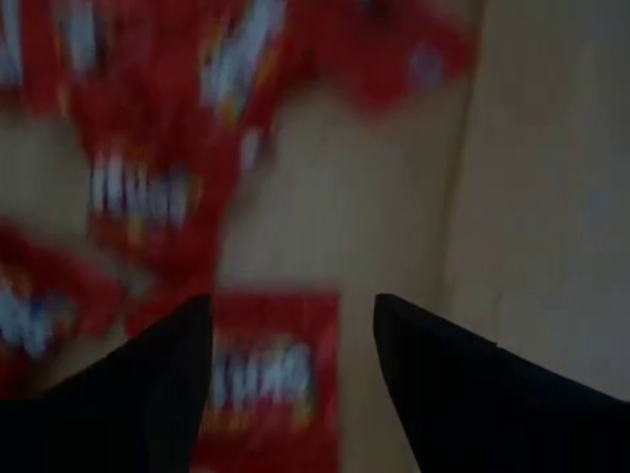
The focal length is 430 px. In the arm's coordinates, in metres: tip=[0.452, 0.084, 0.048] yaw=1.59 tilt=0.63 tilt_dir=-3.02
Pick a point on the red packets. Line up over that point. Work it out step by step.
Red packets: at (273, 361)
Spot straight below the gripper: (295, 325)
Gap right in the image ≈ -0.008 m
Gap up in the image ≈ -0.012 m
Image right, in the arm's axes = (cos(yaw), sin(yaw)) = (cos(1.59), sin(1.59)) = (-0.019, 1.000)
Image up, in the arm's axes = (-sin(yaw), cos(yaw)) = (-1.000, -0.019)
Move = gap right * image right + gap up * image up = -0.008 * (-0.019, 1.000) + (-0.012) * (-1.000, -0.019) = (0.012, -0.008) m
New position = tip + move = (0.452, 0.084) + (0.012, -0.008) = (0.464, 0.076) m
Length of the move = sqrt(0.012^2 + (-0.008)^2) = 0.014 m
Lined up to begin with (within 0.02 m)? 0.014 < 0.02, so yes
